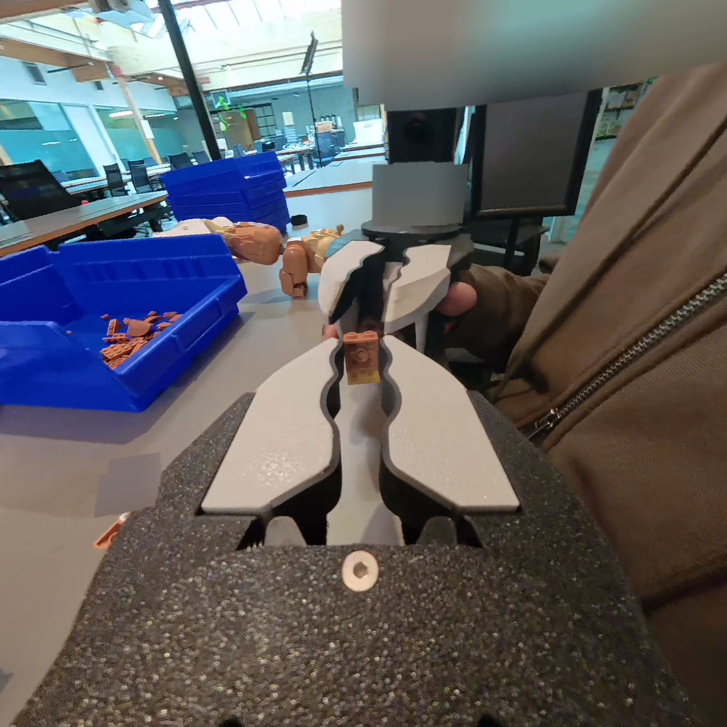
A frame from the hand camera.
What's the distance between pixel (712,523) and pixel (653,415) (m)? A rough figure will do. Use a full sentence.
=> The distance of pixel (712,523) from pixel (653,415) is about 0.04 m.
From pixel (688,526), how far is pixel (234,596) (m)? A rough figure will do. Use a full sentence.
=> The distance of pixel (688,526) from pixel (234,596) is about 0.14 m.
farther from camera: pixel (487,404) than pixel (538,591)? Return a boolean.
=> True
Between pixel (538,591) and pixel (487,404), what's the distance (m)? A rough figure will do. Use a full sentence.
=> Going straight from pixel (538,591) to pixel (487,404) covers 0.05 m.
